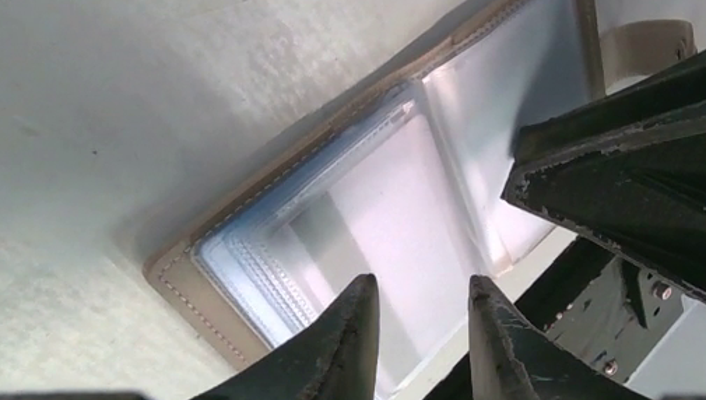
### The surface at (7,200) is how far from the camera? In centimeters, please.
roughly 13.0cm

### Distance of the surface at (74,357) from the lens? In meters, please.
roughly 0.152m

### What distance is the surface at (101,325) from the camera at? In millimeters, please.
roughly 152mm

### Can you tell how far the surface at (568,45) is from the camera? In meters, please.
roughly 0.199m

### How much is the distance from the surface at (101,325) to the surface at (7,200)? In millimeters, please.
roughly 38mm

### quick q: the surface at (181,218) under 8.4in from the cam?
yes

